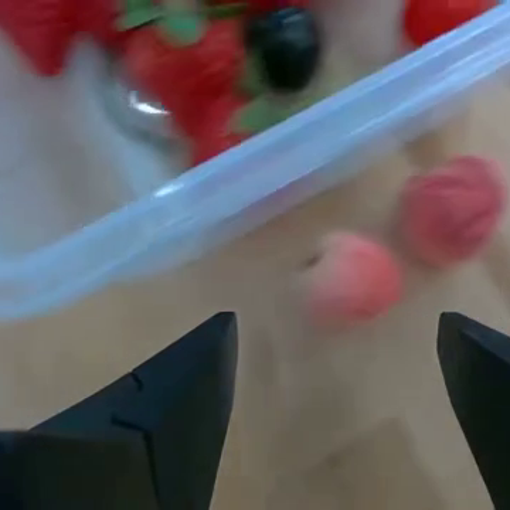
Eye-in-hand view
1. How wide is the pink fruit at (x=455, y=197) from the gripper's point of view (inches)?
1.1
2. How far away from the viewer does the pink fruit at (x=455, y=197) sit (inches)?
4.7
